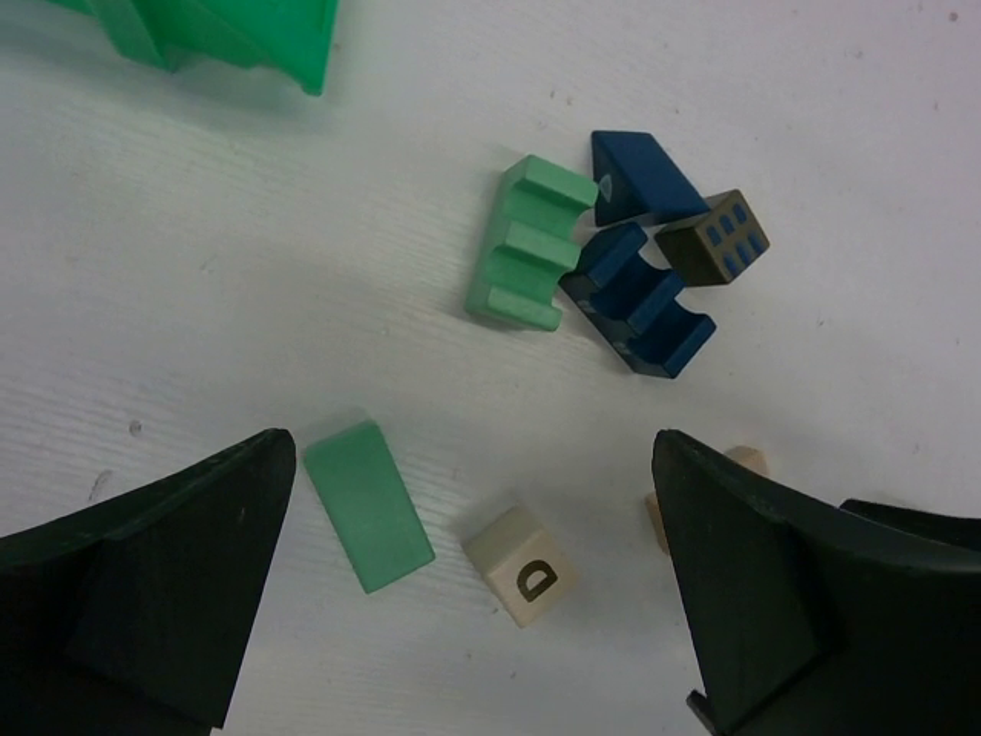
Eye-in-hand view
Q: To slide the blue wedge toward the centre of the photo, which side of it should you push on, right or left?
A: Right.
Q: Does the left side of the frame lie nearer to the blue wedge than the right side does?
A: No.
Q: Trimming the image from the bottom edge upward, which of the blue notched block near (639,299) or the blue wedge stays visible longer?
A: The blue wedge.
